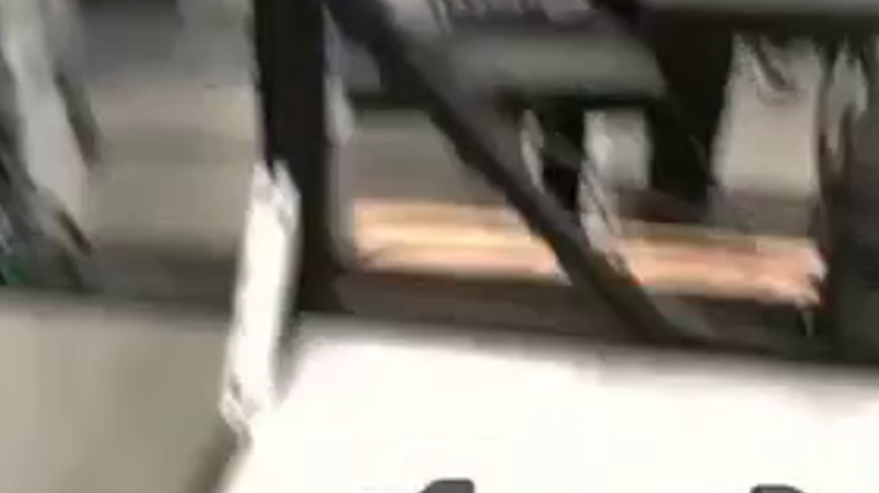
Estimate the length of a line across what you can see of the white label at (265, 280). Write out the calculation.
True size ≈ 15.9 cm
Edge pixels: (243, 432), (281, 171)
Size in pixels = √((281 − 243)² + (432 − 171)²) = 264 px
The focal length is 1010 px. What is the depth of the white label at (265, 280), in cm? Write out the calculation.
Distance from the camera = focal length × true size ÷ size in pixels = 1010 × 15.9 ÷ 264 = 60.8 cm
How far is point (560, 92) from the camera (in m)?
0.980
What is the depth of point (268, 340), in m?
0.604
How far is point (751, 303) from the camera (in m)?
0.714
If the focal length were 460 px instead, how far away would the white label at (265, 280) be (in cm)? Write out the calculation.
Distance from the camera = focal length × true size ÷ size in pixels = 460 × 15.9 ÷ 264 = 27.7 cm
